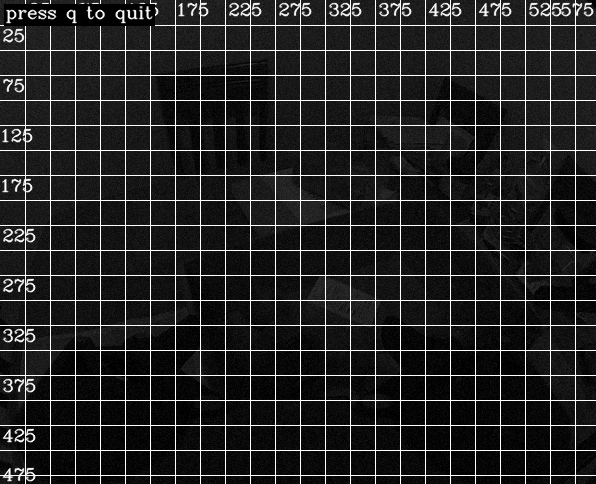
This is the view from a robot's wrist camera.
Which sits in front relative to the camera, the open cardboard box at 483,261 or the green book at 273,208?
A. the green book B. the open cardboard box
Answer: B
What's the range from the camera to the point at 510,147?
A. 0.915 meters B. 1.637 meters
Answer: A
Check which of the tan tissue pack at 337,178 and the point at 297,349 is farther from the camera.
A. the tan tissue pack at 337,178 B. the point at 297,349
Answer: A
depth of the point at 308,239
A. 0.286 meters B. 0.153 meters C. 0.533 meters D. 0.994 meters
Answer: A
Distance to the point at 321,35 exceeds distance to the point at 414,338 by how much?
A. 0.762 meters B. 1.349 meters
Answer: A
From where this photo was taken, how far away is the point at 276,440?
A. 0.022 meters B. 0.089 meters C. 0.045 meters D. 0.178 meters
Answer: C
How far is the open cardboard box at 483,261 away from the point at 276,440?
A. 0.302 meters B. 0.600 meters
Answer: A
